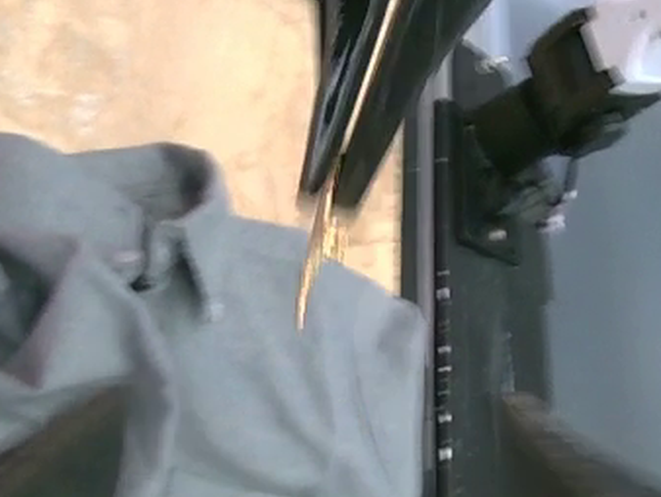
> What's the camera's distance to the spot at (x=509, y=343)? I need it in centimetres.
55.9 centimetres
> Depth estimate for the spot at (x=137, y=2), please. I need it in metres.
0.453 metres
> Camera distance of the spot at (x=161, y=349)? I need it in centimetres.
25.1 centimetres
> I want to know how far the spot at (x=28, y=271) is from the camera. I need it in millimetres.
259 millimetres
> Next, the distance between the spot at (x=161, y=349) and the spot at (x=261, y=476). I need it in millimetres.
142 millimetres
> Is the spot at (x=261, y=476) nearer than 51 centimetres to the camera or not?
Yep
